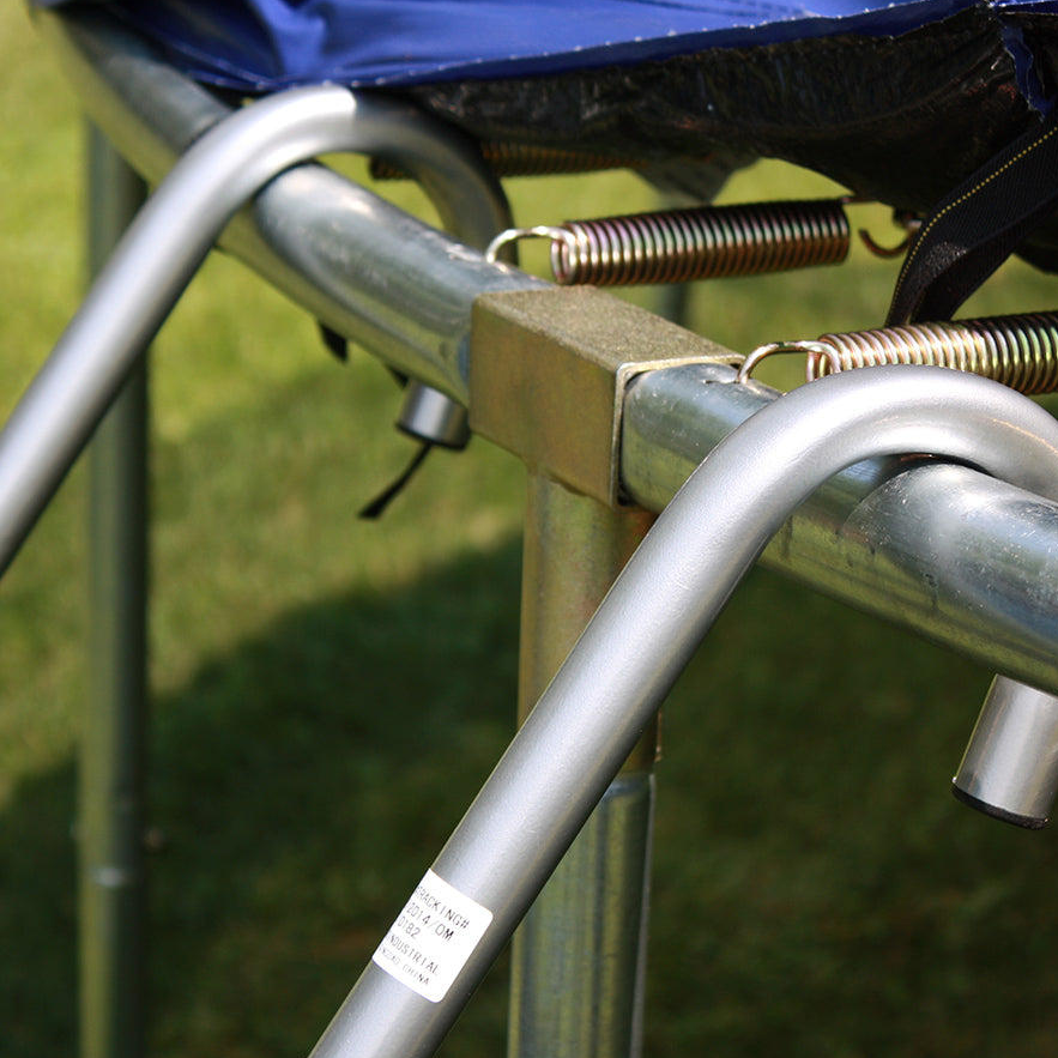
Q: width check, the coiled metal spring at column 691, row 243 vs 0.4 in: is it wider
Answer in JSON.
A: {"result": true}
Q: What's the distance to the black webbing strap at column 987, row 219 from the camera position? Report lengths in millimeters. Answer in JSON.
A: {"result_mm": 726}
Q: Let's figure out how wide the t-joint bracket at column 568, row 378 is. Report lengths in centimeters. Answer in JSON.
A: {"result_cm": 7.8}
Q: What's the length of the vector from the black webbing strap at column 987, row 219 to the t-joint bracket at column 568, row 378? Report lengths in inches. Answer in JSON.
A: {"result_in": 5.4}
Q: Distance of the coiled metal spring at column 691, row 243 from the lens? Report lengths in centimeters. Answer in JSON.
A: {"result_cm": 84.7}
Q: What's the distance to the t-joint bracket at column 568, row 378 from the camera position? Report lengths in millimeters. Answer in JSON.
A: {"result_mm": 694}
